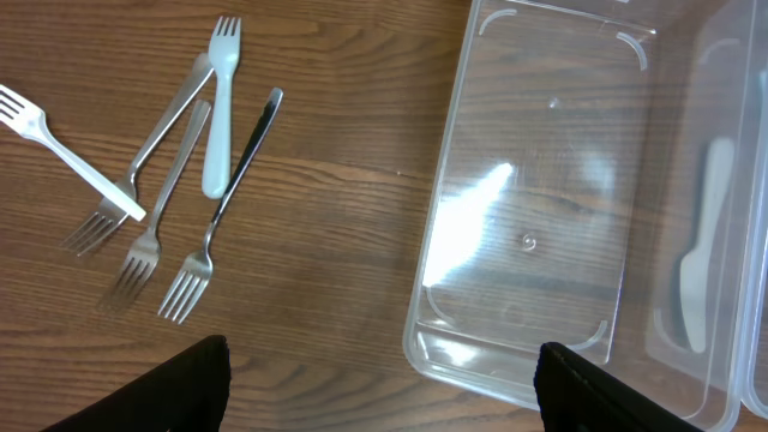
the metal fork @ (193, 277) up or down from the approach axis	down
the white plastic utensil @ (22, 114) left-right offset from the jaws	left: 29.7 centimetres
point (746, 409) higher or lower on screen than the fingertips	lower
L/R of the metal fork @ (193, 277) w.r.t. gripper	left
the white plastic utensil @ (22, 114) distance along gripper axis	25.0 centimetres
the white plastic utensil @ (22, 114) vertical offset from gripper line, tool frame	up: 0.8 centimetres
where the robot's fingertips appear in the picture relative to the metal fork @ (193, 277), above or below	below
